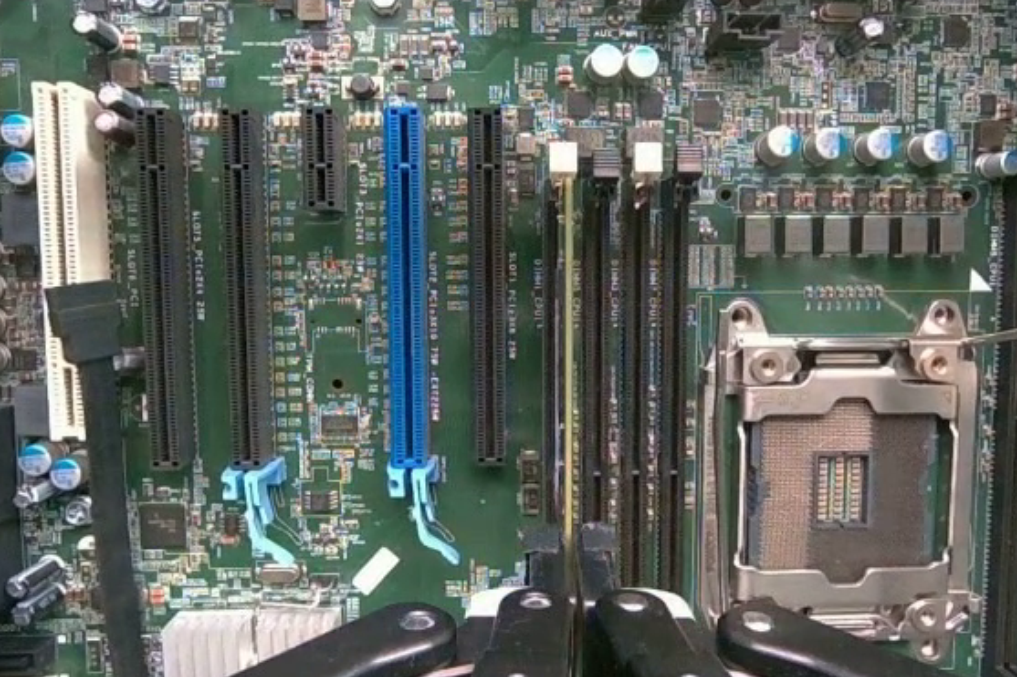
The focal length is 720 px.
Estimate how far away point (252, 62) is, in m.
0.18
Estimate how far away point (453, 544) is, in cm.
19.4
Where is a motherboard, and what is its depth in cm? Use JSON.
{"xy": [486, 247], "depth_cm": 18.6}
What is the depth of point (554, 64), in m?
0.19
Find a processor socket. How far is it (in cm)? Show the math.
Position in the image: (840, 444)
Edges: (700, 478), (972, 481)
Span in the image = sqrt((972 - 700)^2 + (481 - 478)^2) = 272 px
Real span: about 7.7 cm
Depth = focal length * real span / span in the image = 720 * 7.7 / 272 = 20.4 cm
